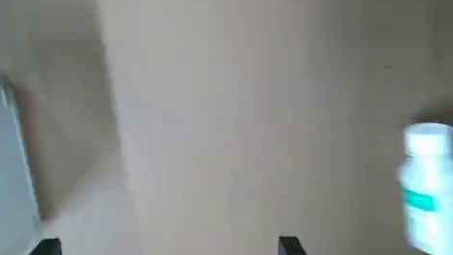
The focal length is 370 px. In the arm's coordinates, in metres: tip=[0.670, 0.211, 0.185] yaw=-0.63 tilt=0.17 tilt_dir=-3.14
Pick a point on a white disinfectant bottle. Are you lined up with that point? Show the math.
White disinfectant bottle: at (442, 226)
Where the gripper would land: (213, 128)
Error right in the picture ≈ 0.181 m
Error up in the picture ≈ -0.063 m
Picture right, in the arm's axes = (cos(yaw), sin(yaw)) = (cos(-0.63), sin(-0.63)) = (0.808, -0.589)
Picture up, in the arm's axes = (-sin(yaw), cos(yaw)) = (0.589, 0.808)
Move = error right × picture right + error up × picture up = 0.181 × (0.808, -0.589) + (-0.063) × (0.589, 0.808) = (0.109, -0.158) m
New position = tip + move = (0.670, 0.211) + (0.109, -0.158) = (0.779, 0.053) m
Distance to move = √(0.109² + (-0.158)²) = 0.192 m
Lined up (within 0.02 m)? 0.192 ≥ 0.02, so no
